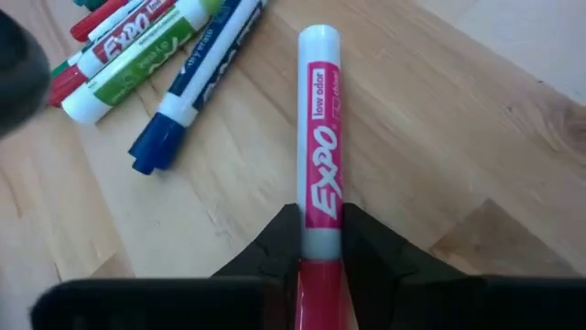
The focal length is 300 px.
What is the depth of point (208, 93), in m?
0.137
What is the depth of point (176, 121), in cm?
13.1
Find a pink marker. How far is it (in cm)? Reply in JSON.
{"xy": [322, 311], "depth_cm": 9.0}
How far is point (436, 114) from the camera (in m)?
0.108
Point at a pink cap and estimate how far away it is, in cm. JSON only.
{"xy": [94, 18], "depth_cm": 17.2}
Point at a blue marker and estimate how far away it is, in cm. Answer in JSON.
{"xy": [156, 147], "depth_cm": 12.9}
